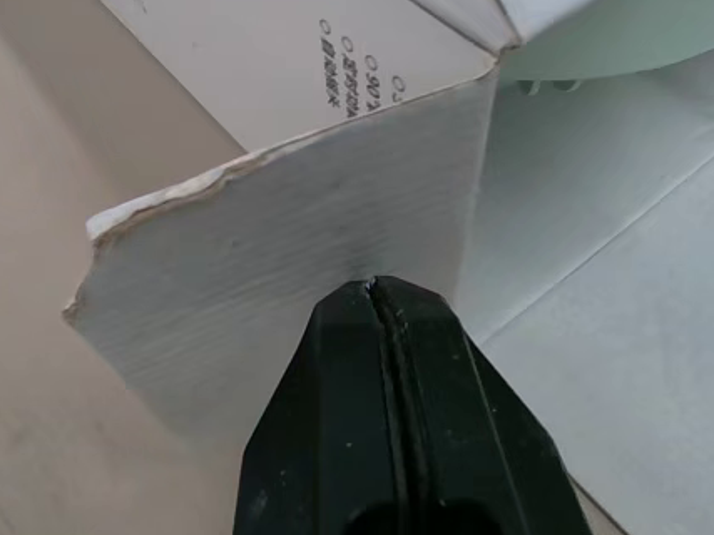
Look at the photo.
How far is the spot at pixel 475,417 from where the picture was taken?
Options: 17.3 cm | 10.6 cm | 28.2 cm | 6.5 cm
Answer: 6.5 cm
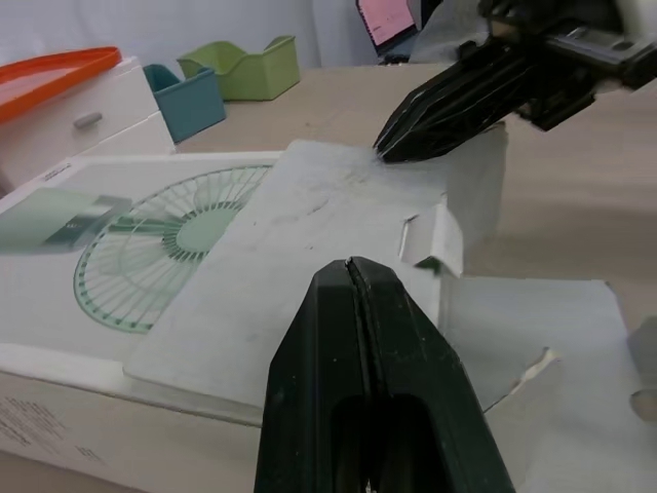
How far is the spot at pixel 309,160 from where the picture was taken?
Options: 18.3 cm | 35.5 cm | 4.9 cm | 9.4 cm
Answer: 18.3 cm
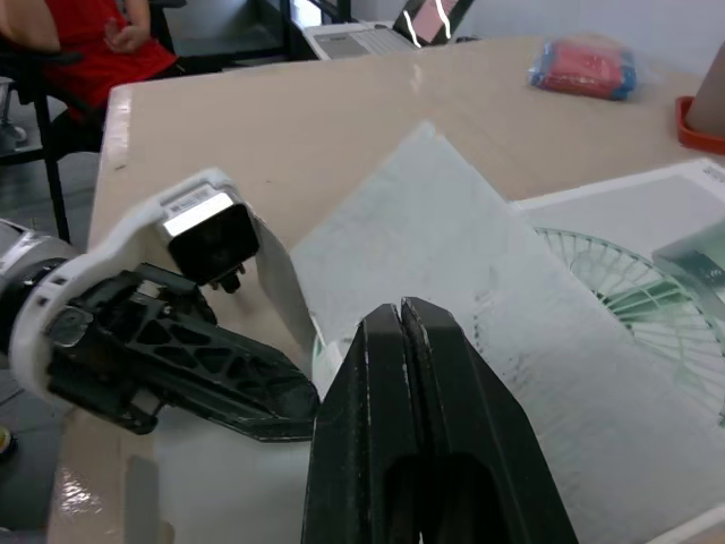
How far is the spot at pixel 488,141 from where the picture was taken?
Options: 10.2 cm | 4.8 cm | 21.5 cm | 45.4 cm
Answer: 45.4 cm
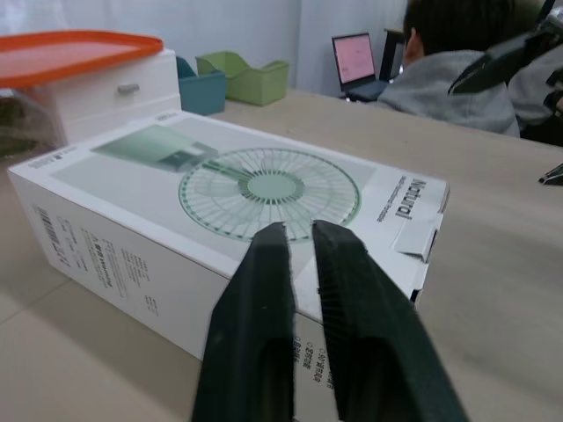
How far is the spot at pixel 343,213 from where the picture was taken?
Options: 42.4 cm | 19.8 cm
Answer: 19.8 cm
